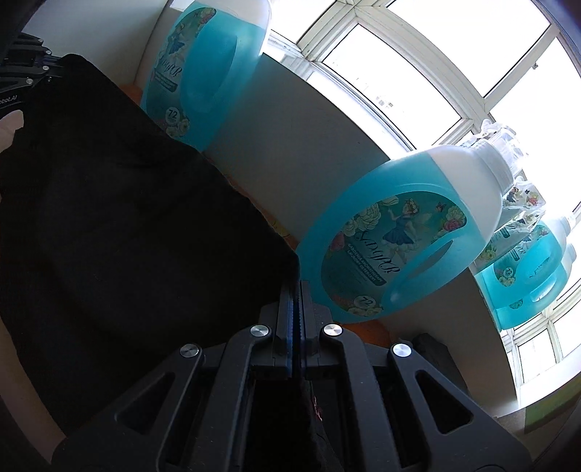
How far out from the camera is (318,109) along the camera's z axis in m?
0.241

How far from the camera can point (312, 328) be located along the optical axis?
0.081m

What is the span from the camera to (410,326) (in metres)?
0.329

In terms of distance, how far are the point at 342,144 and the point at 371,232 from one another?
0.115m

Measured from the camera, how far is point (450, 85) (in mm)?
571

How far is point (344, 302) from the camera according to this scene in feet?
0.868

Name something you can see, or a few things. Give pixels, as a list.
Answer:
- pants [126,235]

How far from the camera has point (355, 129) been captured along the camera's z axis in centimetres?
23.6

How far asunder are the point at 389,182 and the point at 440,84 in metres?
0.845

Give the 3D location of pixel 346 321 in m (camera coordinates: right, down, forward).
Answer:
(0.076, 0.119, 0.286)

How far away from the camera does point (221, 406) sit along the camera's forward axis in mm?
42

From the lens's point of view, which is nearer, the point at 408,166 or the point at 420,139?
the point at 408,166

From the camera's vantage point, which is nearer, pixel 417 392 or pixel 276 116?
pixel 417 392

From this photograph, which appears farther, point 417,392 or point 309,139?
point 309,139

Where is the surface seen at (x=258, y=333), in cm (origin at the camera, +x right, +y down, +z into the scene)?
(-1.2, 3.6, 7.6)

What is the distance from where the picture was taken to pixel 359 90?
779 mm

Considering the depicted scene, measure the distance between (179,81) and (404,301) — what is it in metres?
0.398

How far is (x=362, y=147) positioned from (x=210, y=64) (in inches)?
8.45
